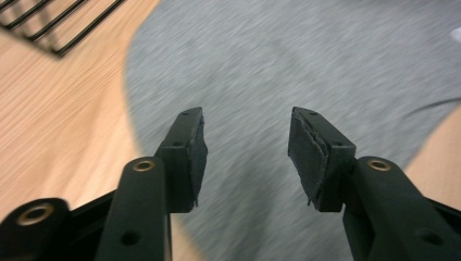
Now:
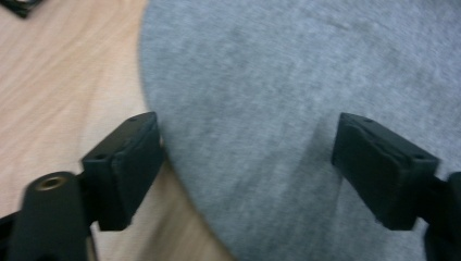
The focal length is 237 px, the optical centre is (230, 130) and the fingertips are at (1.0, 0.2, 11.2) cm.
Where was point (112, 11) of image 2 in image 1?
[114, 50]
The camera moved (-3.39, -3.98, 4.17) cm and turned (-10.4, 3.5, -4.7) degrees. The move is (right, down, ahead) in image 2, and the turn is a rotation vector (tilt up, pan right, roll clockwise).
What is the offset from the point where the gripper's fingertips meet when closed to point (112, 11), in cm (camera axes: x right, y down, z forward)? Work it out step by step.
In image 1: (114, 50)
Lens distortion: small
With the camera's turn undone = (114, 50) rotated by (10.4, -3.5, 4.7) degrees = (94, -17)
Parallax in y = -17 - 11 = -28 px
Pixels from centre = -17 - 130 = -147 px
Depth = (focal length * move down - pixels from centre * move ahead) / parallax = (237 * (-3.98) - (-147) * 4.17) / (-28) = (-943.26 - (-612.99)) / (-28) = -330.27 / (-28) = 11.8 cm
Right of the camera = (x - centre x) * depth / focal length = (112 - 230) * 11.8 / 237 = -5.9 cm
Down from the camera = (y - centre y) * depth / focal length = (11 - 130) * 11.8 / 237 = -5.9 cm
From the fingertips = (right, down, depth) - fingertips = (-5.9, -5.9, 11.8) - (1.0, 0.2, 11.2) = (-6.9, -6.1, 0.6) cm
Between the fingers? no
